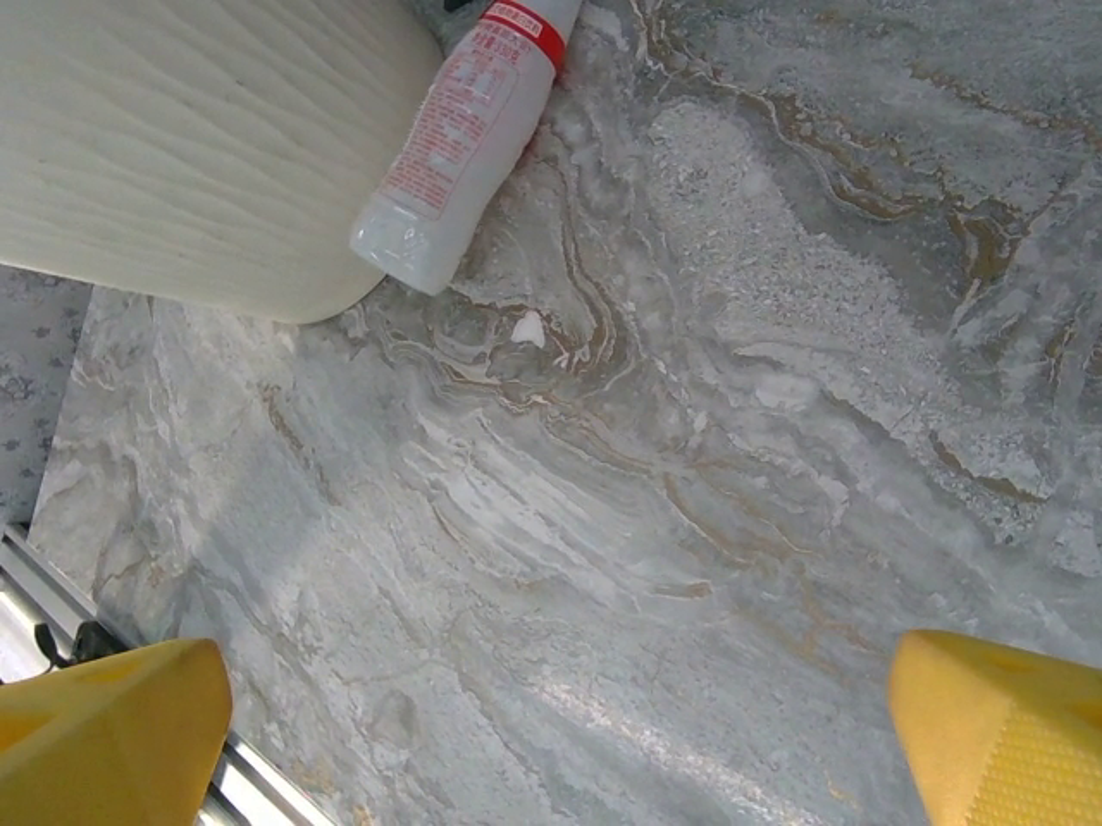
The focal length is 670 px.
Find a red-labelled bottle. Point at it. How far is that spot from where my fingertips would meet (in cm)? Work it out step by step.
Where the fingertips would meet: at (561, 668), depth ≈ 9.3 cm
Red-labelled bottle: at (462, 145), depth ≈ 33.6 cm
Forward = object depth - fingertip depth = 33.6 - 9.3 = 24.3 cm
Right of the fingertips ≈ -4.7 cm
Down from the fingertips ≈ -17.0 cm
Distance = √(forward² + right² + down²) = √(24.3² + (-4.7)² + (-17.0)²) = 30.0 cm
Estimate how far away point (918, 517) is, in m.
0.239
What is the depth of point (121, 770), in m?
0.073
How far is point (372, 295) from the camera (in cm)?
41.5
